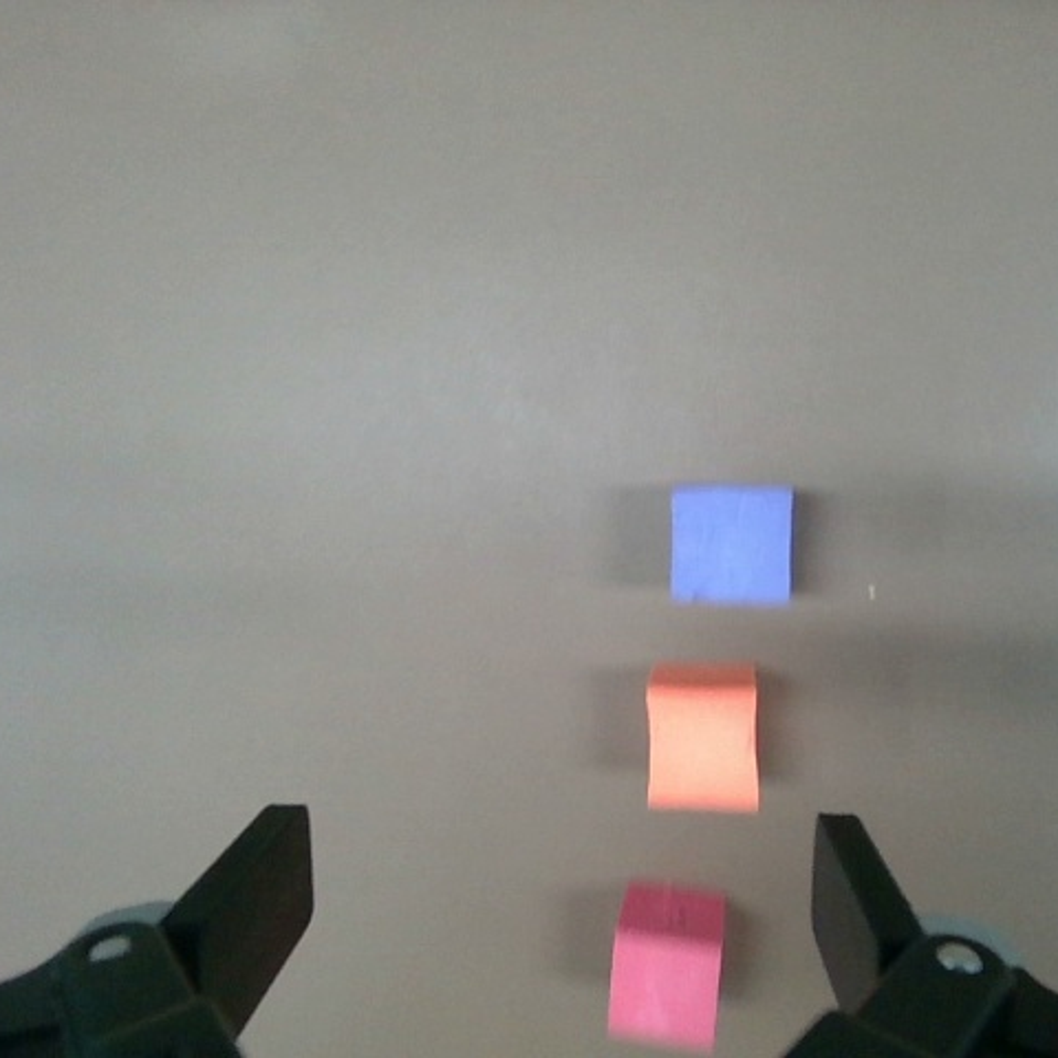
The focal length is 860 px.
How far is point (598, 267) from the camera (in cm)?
49.2
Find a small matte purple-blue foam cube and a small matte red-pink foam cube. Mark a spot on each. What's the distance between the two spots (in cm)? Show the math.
Small matte purple-blue foam cube: at (730, 556), depth ≈ 43.8 cm
Small matte red-pink foam cube: at (666, 959), depth ≈ 46.9 cm
Gap in the image plane ≈ 22.5 cm
Depth gap = 46.9 - 43.8 = 3.1 cm
Straight-line distance = √(gap in the image plane² + depth gap²) = √(22.5² + 3.1²) = 22.7 cm
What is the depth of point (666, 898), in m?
0.514
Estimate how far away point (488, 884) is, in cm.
53.8
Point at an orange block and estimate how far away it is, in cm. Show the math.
Location: (702, 704)
Edge pixels: (651, 738), (754, 738)
Apparent size = 754 - 651 = 103 px
True size ≈ 5.5 cm
Depth = focal length × true size / apparent size = 860 × 5.5 / 103 = 45.9 cm
